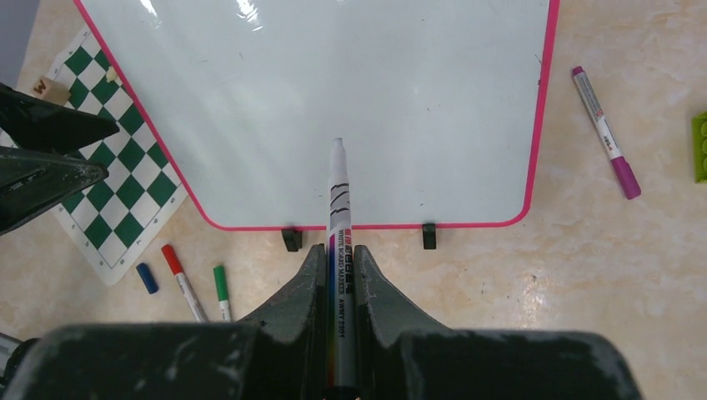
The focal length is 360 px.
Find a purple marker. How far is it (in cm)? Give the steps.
Location: (606, 131)
Endpoints: (574, 67), (635, 197)
Span in pixels = sqrt((635 - 574)^2 + (197 - 67)^2) = 144 px
Physical span ≈ 14.1 cm
Distance from the camera = focal length * physical span / span in pixels = 360 * 14.1 / 144 = 35.2 cm
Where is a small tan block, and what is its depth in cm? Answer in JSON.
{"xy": [39, 87], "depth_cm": 51.9}
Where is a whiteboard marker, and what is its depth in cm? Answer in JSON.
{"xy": [338, 208], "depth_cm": 15.2}
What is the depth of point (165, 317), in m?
0.458
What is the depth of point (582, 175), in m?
0.358
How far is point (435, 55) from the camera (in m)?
0.257
